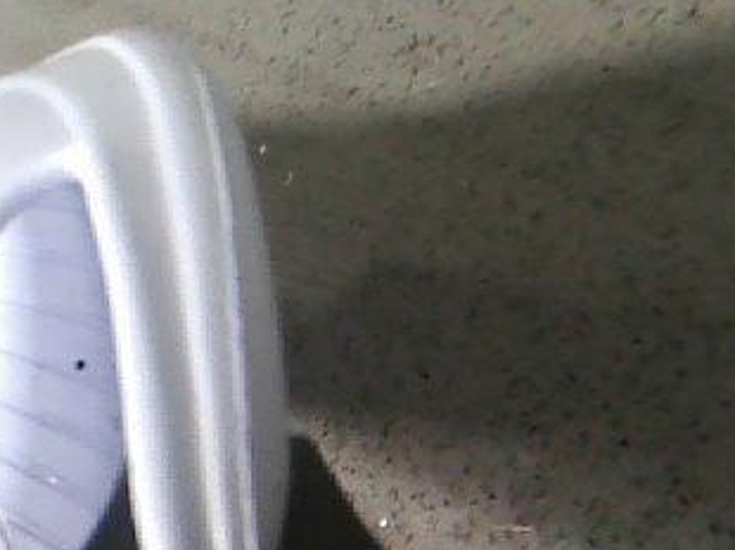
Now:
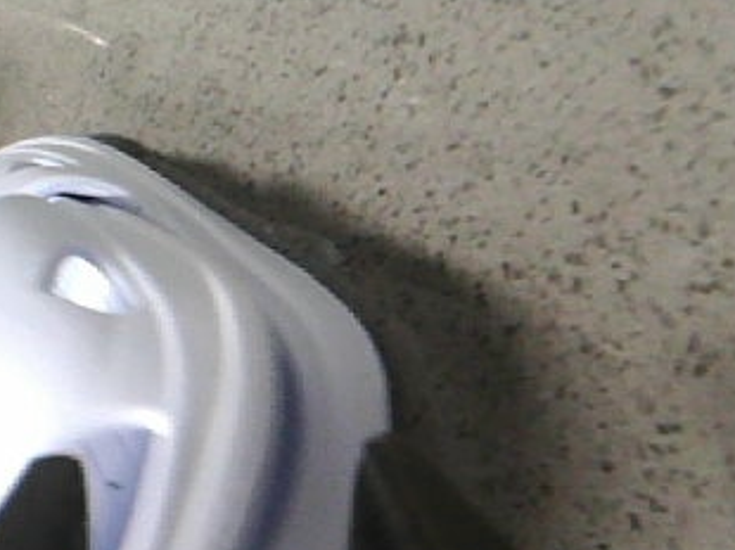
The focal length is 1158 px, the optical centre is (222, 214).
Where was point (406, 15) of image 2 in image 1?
[414, 27]
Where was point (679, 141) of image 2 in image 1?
[635, 38]
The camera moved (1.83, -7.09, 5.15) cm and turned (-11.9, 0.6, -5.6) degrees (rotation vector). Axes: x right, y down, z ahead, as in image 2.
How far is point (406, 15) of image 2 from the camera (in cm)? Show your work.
In image 1: (414, 27)
Lens distortion: small
Without the rotation = (414, 27) rotated by (11.9, -0.6, 5.6) degrees = (442, -210)
Shift in y = -210 - 15 = -225 px
Pixels from centre = -210 - 214 = -424 px
Depth = (focal length × move down - pixels from centre × move ahead) / shift = (1158 × (-7.09) - (-424) × 5.15) / (-225) = (-8210.22 - (-2183.6)) / (-225) = -6026.62 / (-225) = 26.8 cm
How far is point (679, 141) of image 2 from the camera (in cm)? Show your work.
In image 1: (635, 38)
Lens distortion: small
Without the rotation = (635, 38) rotated by (11.9, -0.6, 5.6) degrees = (670, -174)
Shift in y = -174 - 141 = -315 px
Pixels from centre = -174 - 214 = -388 px
Depth = (focal length × move down - pixels from centre × move ahead) / shift = (1158 × (-7.09) - (-388) × 5.15) / (-315) = (-8210.22 - (-1998.2)) / (-315) = -6212.02 / (-315) = 19.7 cm
